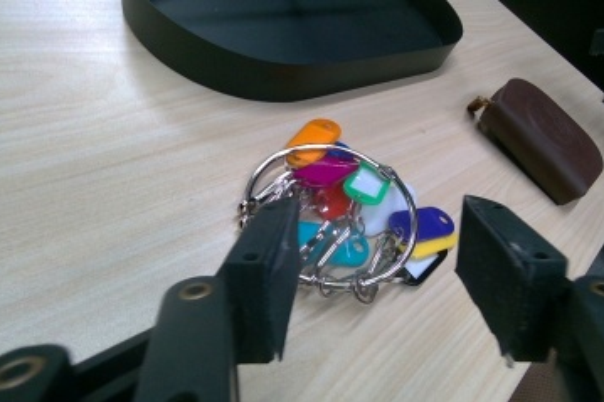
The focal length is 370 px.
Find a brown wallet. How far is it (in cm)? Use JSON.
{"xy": [544, 140], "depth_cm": 27.8}
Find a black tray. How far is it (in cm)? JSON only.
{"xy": [266, 49], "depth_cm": 25.2}
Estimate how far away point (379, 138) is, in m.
0.25
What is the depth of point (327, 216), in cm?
18.5
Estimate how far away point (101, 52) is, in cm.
19.5
